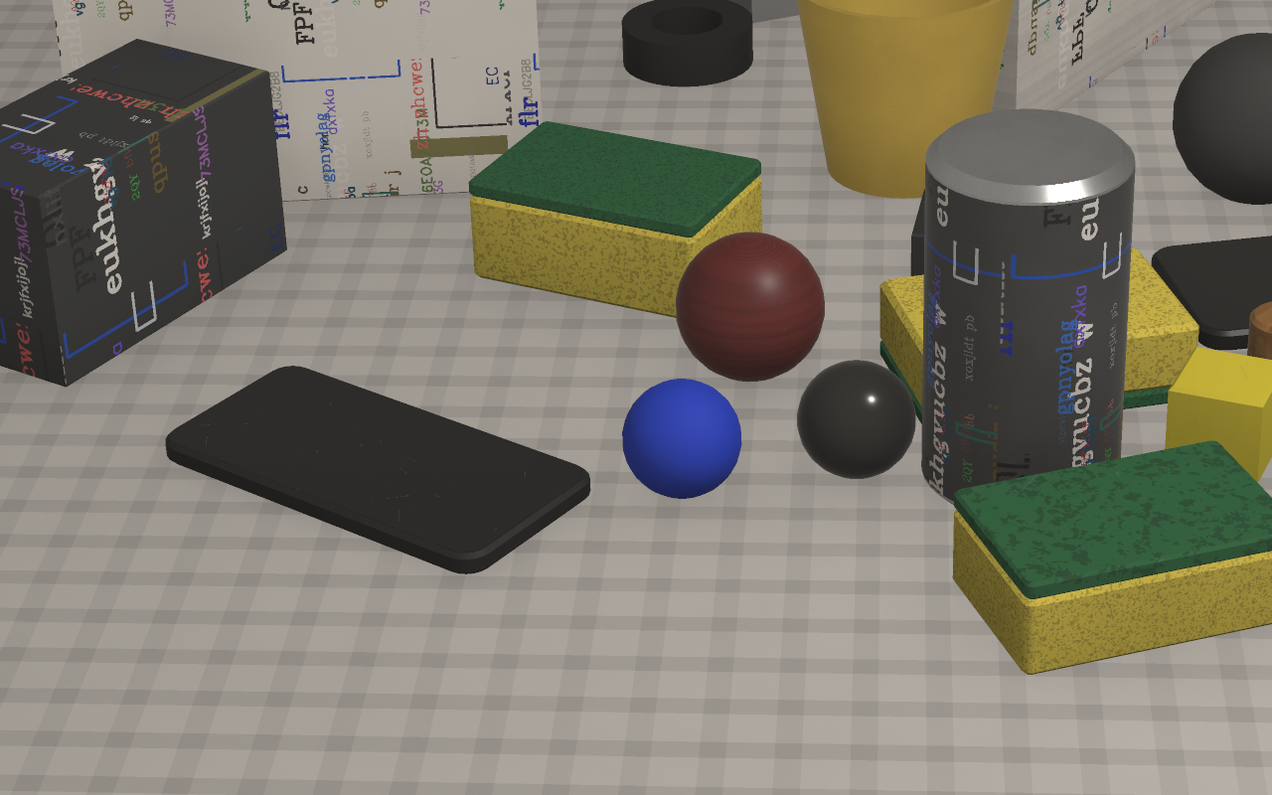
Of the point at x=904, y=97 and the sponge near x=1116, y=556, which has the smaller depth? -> The sponge near x=1116, y=556
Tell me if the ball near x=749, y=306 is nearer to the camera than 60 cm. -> No
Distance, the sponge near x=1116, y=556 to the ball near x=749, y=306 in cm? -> 19.1 cm
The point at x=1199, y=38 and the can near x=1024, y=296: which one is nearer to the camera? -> The can near x=1024, y=296
